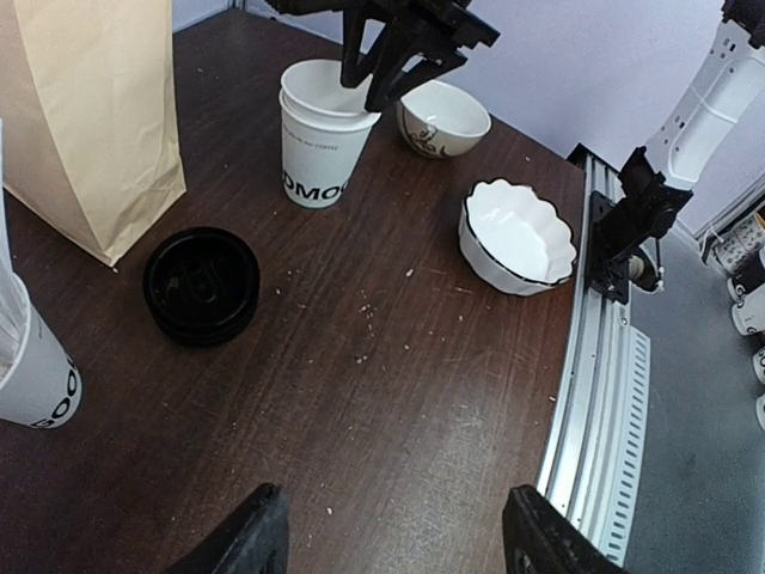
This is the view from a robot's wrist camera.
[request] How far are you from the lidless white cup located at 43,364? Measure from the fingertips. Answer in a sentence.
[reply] I estimate 22.7 centimetres.
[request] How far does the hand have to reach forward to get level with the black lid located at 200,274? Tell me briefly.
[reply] 20.4 centimetres or so.
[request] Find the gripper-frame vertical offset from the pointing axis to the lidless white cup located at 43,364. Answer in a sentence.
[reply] The gripper should go 2.2 centimetres down.
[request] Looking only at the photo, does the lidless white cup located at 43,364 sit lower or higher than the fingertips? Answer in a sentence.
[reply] In the photo, the lidless white cup located at 43,364 appears higher than the fingertips.
